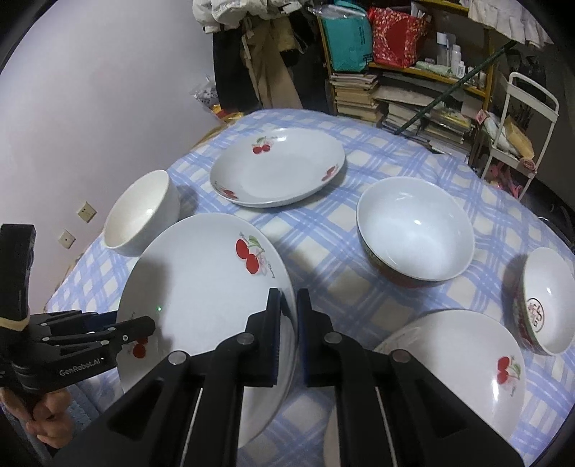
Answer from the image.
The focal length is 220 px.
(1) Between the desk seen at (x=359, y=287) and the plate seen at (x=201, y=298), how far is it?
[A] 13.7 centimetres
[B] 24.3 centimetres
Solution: A
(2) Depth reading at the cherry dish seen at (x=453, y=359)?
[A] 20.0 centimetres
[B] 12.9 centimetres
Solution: B
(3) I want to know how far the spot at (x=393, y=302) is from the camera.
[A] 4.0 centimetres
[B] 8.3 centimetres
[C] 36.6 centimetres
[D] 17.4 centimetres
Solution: D
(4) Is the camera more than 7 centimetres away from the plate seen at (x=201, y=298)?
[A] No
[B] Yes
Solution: B
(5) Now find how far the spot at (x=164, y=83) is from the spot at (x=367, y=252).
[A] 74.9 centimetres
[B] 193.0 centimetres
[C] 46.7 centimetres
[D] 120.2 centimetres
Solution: D
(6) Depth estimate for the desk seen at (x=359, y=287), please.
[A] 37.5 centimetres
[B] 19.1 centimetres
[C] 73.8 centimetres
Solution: B
